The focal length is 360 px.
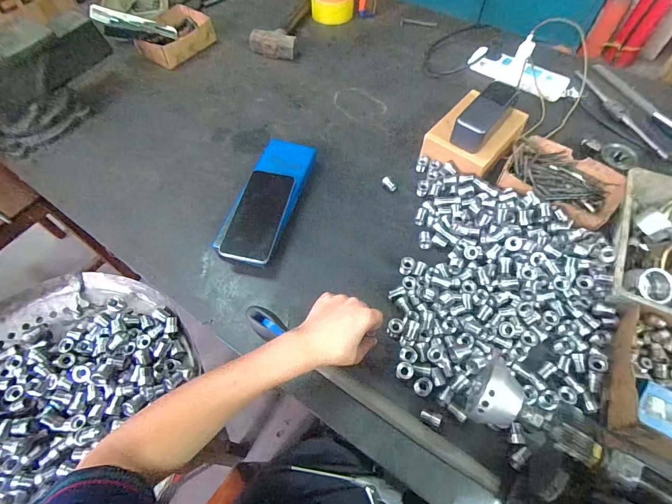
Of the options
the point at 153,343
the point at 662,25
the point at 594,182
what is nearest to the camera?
the point at 153,343

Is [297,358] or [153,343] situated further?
[153,343]

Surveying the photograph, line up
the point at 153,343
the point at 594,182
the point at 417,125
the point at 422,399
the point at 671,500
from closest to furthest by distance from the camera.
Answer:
1. the point at 671,500
2. the point at 422,399
3. the point at 153,343
4. the point at 594,182
5. the point at 417,125

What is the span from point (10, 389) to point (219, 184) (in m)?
0.417

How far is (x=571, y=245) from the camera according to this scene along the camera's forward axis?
0.536 m

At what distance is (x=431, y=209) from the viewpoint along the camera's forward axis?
609 mm

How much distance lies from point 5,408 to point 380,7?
114.6cm

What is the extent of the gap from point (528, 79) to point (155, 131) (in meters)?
0.780

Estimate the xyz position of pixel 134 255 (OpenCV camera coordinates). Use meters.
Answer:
(-0.321, 0.006, 0.567)

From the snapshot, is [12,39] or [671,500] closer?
[671,500]

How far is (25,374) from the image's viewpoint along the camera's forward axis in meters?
0.489

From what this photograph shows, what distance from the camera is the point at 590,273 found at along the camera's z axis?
526 millimetres

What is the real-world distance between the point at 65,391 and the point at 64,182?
1.215 ft

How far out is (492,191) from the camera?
0.601 metres

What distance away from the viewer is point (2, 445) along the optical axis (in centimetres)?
43.6

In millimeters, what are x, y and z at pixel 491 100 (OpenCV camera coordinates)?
(259, -254, 610)

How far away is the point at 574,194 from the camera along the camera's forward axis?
60.9cm

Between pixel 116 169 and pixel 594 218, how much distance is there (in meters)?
0.816

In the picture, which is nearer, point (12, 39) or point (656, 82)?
point (12, 39)

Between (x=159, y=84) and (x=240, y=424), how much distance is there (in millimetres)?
869

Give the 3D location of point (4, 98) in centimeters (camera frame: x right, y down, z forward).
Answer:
(-59.1, -27.4, 62.4)

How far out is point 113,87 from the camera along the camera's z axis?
2.554ft

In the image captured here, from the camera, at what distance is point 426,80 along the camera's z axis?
802 mm
